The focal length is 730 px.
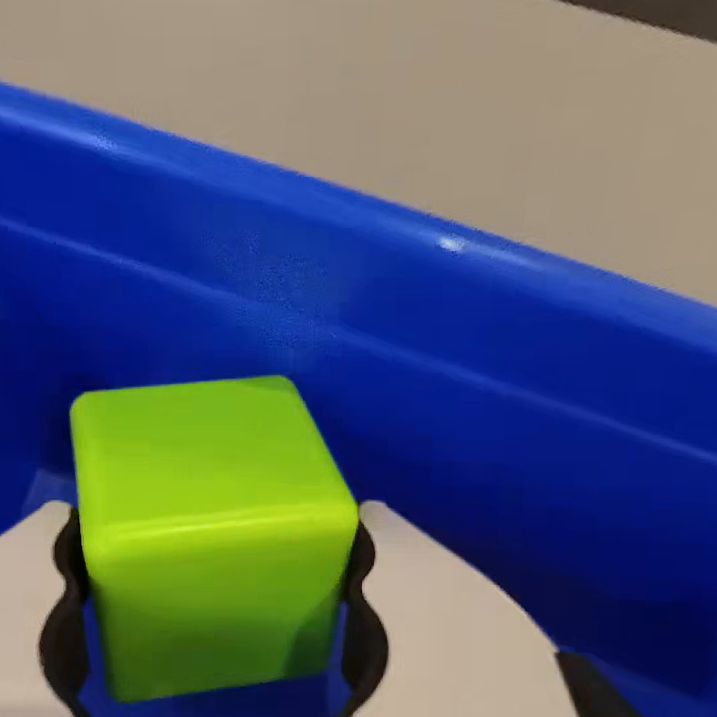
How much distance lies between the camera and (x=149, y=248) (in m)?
0.12

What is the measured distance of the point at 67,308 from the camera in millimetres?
142

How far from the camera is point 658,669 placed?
19.0cm

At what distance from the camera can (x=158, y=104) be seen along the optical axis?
8.95 inches

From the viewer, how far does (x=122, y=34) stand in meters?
0.23
